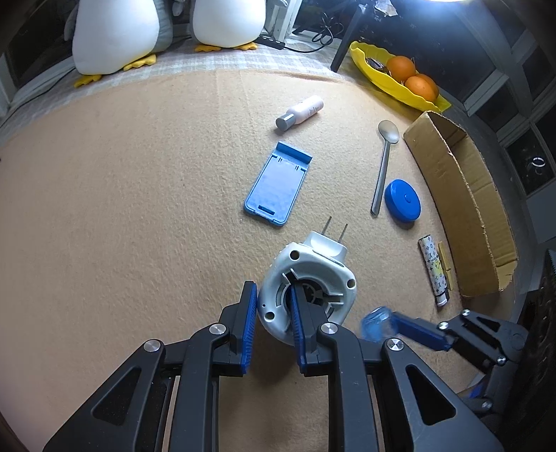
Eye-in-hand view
**Question:** i need the depth for the patterned tube at 434,271
Measure in m. Answer in JSON.
**Answer:** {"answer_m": 0.188}

**Question:** Please report the distance between the lens and the blue phone stand at 277,184. Measure in m. Answer in JSON.
**Answer:** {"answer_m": 0.181}

**Question:** Who is nearer to the camera, the yellow fruit tray at 376,79 or the surface at 351,245? Answer in JSON.
**Answer:** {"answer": "surface at 351,245"}

**Question:** How far does the yellow fruit tray at 376,79 sit from the round blue case at 402,200? Measure in m. Answer in JSON.
**Answer:** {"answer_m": 0.245}

**Question:** What's the depth of the surface at 289,136 in this frame? Measure in m. Answer in JSON.
**Answer:** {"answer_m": 0.211}

**Question:** Would the pink bottle at 302,112 be farther from the viewpoint than the surface at 402,296? Answer in JSON.
**Answer:** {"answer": true}

